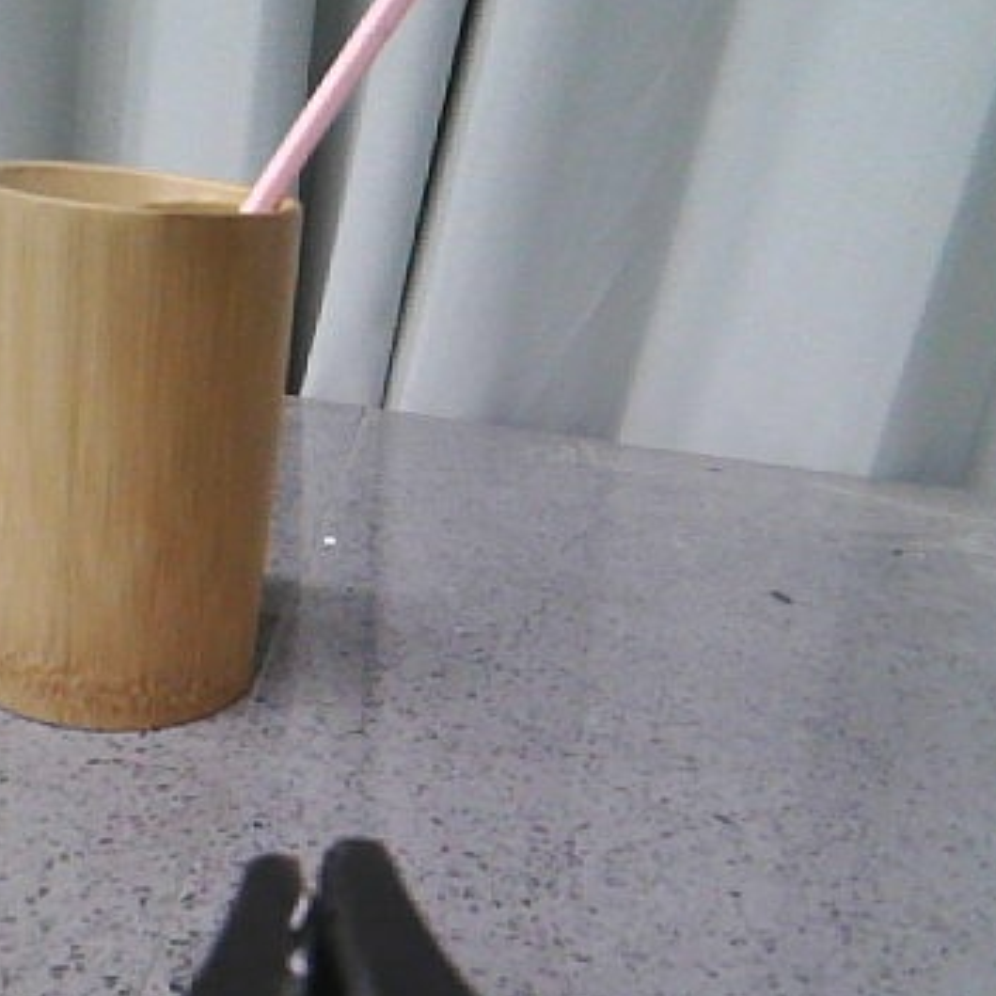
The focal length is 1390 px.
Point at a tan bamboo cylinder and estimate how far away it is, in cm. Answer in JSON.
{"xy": [125, 297], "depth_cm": 30.4}
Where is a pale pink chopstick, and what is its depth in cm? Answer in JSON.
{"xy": [306, 128], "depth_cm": 34.8}
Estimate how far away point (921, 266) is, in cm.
62.7
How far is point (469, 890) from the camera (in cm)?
30.1
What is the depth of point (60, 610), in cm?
33.4
